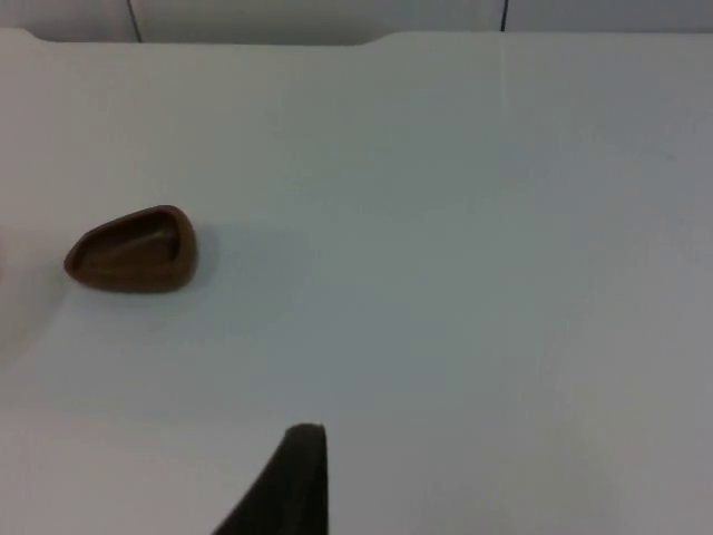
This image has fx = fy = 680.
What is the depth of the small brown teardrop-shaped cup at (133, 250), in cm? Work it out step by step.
Actual size ≈ 9.5 cm
Opposite edges: (68, 255), (196, 246)
Size in the image = √((196 − 68)² + (255 − 246)²) = 128 px
Distance from the camera = focal length × actual size ÷ size in the image = 680 × 9.5 ÷ 128 = 50.5 cm
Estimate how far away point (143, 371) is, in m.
0.464
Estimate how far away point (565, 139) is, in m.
0.605
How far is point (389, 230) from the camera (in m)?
0.542
